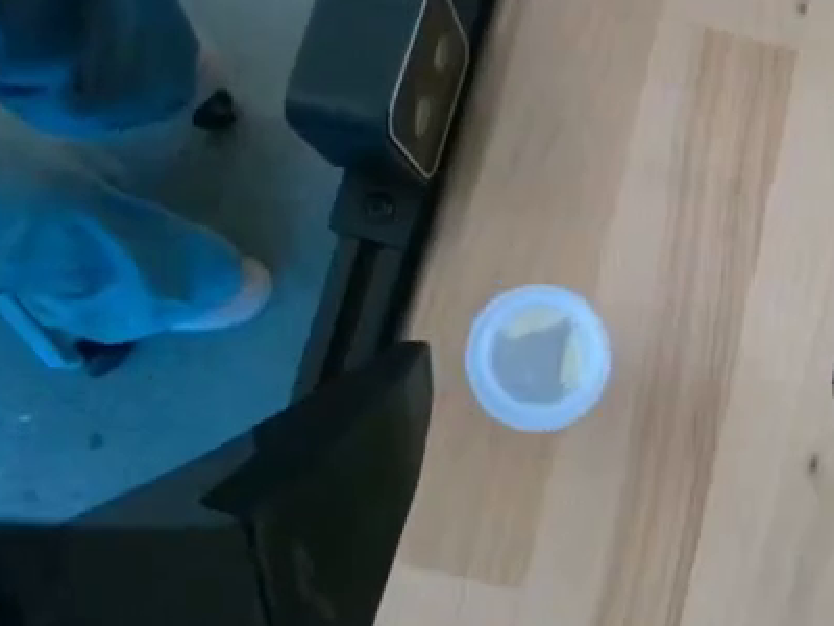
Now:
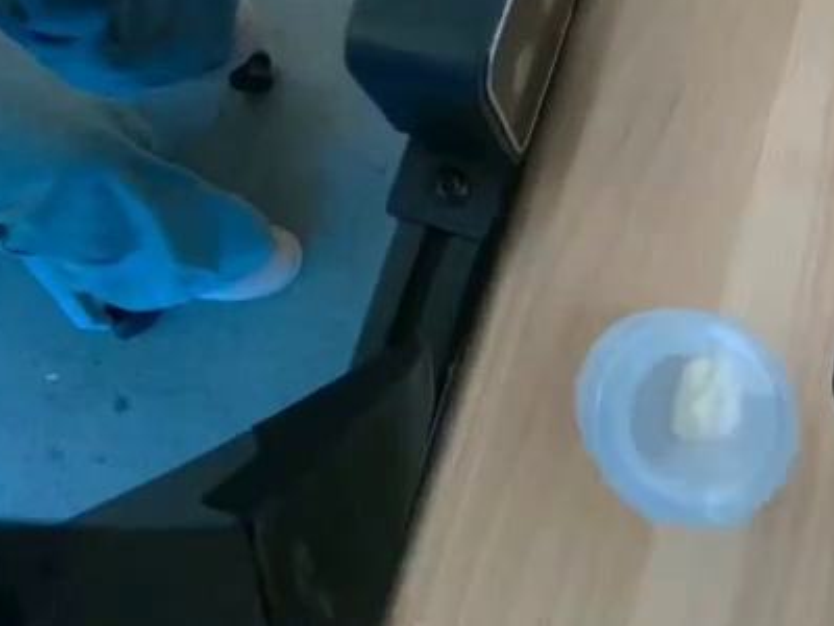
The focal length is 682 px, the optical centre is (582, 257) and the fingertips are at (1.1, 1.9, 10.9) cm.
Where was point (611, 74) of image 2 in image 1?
[505, 110]
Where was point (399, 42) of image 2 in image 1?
[323, 99]
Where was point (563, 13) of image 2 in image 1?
[458, 66]
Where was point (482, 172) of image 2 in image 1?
[403, 194]
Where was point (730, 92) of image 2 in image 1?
[599, 120]
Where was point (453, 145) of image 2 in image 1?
[376, 174]
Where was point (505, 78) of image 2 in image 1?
[407, 124]
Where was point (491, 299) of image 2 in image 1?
[415, 298]
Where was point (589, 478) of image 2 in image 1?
[496, 431]
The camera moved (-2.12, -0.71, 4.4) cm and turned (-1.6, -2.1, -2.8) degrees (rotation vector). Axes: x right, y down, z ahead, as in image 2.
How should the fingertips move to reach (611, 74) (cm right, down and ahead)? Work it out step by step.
In image 1: (505, 110)
Lens distortion: small
With the camera's turn undone = (505, 110) rotated by (1.6, 2.1, 2.8) degrees = (538, 87)
Shift in x = 538 - 611 = -73 px
Pixels from centre = 538 - 582 = -44 px
Depth = (focal length * move right - pixels from centre * move ahead) / shift = (682 * (-2.12) - (-44) * 4.4) / (-73) = (-1445.84 - (-193.6)) / (-73) = -1252.24 / (-73) = 17.2 cm
Right of the camera = (x - centre x) * depth / focal length = (611 - 582) * 17.2 / 682 = 0.7 cm
Down from the camera = (y - centre y) * depth / focal length = (74 - 257) * 17.2 / 682 = -4.6 cm
From the fingertips = (right, down, depth) - fingertips = (0.7, -4.6, 17.2) - (1.1, 1.9, 10.9) = (-0.4, -6.5, 6.3) cm
Would the fingertips close on that exact spot? no
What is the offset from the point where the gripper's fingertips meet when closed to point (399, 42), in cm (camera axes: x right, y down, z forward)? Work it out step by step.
In image 1: (323, 99)
Lens distortion: small
With the camera's turn undone = (323, 99) rotated by (1.6, 2.1, 2.8) degrees = (358, 69)
Shift in x = 358 - 399 = -41 px
Pixels from centre = 358 - 582 = -224 px
Depth = (focal length * move right - pixels from centre * move ahead) / shift = (682 * (-2.12) - (-224) * 4.4) / (-41) = (-1445.84 - (-985.6)) / (-41) = -460.24 / (-41) = 11.2 cm
Right of the camera = (x - centre x) * depth / focal length = (399 - 582) * 11.2 / 682 = -3.0 cm
Down from the camera = (y - centre y) * depth / focal length = (42 - 257) * 11.2 / 682 = -3.5 cm
From the fingertips = (right, down, depth) - fingertips = (-3.0, -3.5, 11.2) - (1.1, 1.9, 10.9) = (-4.1, -5.4, 0.3) cm
Would the fingertips close on that exact spot? no
